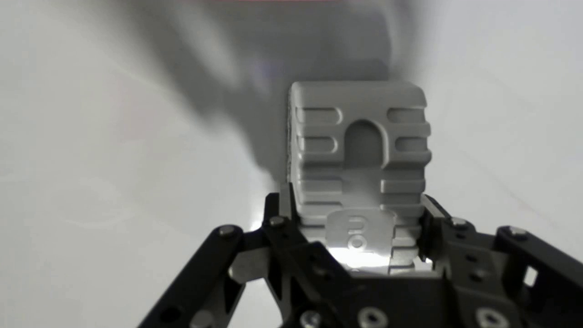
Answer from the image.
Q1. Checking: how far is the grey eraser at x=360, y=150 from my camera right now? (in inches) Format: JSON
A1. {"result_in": 5.3}

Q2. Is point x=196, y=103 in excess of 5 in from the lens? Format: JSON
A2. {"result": true}

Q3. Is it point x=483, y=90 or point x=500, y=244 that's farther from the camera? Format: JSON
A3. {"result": "point x=483, y=90"}

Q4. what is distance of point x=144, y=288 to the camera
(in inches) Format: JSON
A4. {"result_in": 8.0}

